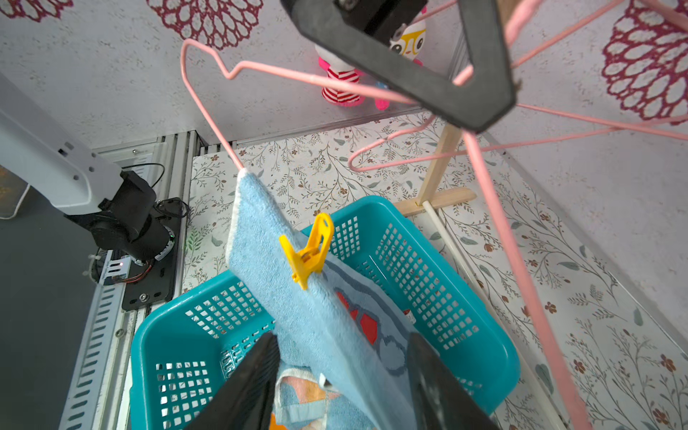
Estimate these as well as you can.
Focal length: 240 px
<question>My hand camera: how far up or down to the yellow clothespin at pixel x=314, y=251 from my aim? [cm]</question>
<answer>0.8 centimetres up.</answer>
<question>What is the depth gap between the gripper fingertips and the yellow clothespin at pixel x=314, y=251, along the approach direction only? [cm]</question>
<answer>4.9 centimetres.</answer>
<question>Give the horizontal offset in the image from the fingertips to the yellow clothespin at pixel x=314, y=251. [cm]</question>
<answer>1.6 centimetres left.</answer>
